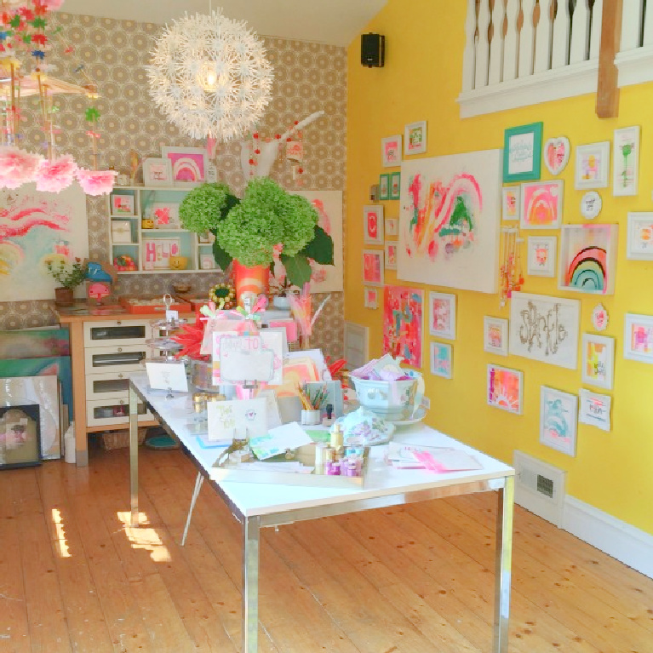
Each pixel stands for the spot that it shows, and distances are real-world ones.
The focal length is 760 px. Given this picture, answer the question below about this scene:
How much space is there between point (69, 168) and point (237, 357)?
0.82m

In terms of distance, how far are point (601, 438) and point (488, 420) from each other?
0.91m

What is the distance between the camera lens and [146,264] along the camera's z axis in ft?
17.9

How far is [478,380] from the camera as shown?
4594 mm

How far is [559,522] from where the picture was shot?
12.9 feet

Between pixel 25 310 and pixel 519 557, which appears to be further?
pixel 25 310

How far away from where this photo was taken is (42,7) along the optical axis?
7.16 ft

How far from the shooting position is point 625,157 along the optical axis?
3.44 m

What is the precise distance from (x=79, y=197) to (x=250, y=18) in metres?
1.74

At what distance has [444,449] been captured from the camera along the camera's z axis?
8.21 feet

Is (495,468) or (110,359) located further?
(110,359)

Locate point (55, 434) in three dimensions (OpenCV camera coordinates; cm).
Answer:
(-175, 70, 495)

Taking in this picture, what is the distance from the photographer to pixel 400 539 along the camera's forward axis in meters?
3.81

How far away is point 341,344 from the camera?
628cm

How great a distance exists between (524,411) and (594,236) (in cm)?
108

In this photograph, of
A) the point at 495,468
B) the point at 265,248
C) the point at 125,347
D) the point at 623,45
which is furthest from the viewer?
the point at 125,347

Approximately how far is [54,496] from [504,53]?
354 centimetres

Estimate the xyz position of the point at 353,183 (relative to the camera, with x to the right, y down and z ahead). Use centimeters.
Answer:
(21, -112, 600)

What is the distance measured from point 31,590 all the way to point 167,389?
105 cm

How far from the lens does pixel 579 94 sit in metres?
3.71

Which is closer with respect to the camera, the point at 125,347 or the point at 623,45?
the point at 623,45

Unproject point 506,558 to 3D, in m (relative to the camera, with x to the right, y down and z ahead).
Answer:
(0.57, 0.74, 2.43)

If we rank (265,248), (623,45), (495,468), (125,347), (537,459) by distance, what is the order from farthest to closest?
1. (125,347)
2. (537,459)
3. (623,45)
4. (265,248)
5. (495,468)
